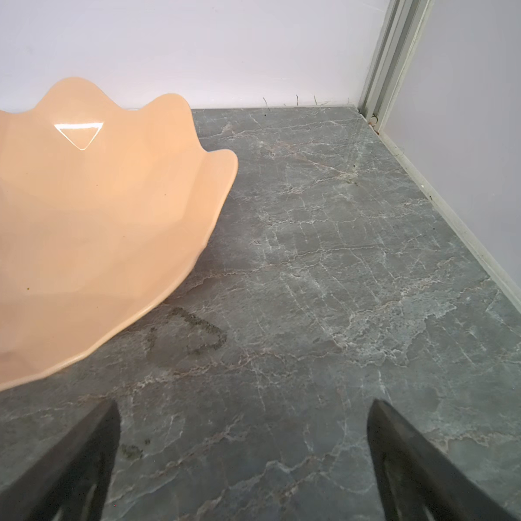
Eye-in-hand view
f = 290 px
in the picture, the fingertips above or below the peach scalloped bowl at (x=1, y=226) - Below
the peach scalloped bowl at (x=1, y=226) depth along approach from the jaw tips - 14 centimetres
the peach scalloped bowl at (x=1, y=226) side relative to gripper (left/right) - Left
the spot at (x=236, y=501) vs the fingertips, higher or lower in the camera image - Lower
